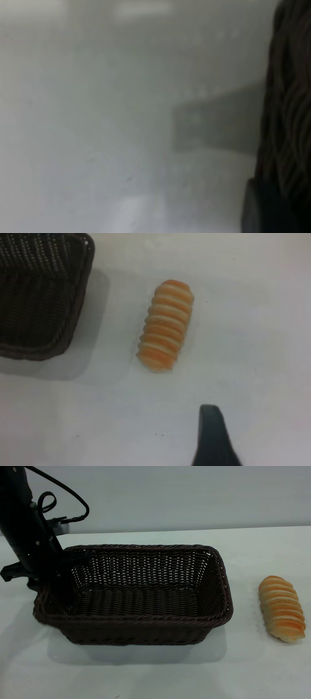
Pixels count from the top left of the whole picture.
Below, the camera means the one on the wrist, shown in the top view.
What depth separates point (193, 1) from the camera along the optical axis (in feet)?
0.467

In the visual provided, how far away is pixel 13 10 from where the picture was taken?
0.130m

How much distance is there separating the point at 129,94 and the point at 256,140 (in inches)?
2.40

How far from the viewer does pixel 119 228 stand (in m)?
0.172

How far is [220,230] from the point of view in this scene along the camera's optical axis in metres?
0.185

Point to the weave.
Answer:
(309, 89)

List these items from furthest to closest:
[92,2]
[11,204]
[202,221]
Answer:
[202,221], [11,204], [92,2]

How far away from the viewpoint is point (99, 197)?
0.164 metres

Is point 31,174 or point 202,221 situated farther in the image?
point 202,221

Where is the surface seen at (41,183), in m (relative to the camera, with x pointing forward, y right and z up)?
(0.156, -0.046, -0.027)

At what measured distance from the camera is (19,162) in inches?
5.92

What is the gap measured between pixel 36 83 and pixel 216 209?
98mm

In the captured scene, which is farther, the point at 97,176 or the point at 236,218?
the point at 236,218

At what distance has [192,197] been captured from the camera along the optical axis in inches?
6.87

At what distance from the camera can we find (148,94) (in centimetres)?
15.2

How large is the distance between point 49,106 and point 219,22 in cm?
7.2

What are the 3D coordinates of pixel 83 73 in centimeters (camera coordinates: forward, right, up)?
(14.3, -2.7, 1.6)

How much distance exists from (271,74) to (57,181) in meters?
0.094
